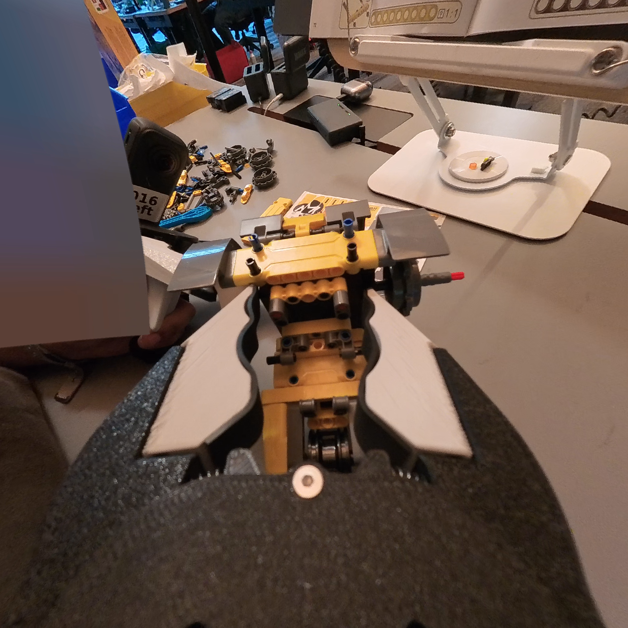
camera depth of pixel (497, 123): 373 millimeters
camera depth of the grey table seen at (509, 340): 208 millimeters
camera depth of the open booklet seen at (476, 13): 180 millimeters
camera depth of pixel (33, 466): 208 millimeters
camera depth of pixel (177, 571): 41 millimeters
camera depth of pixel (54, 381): 278 millimeters
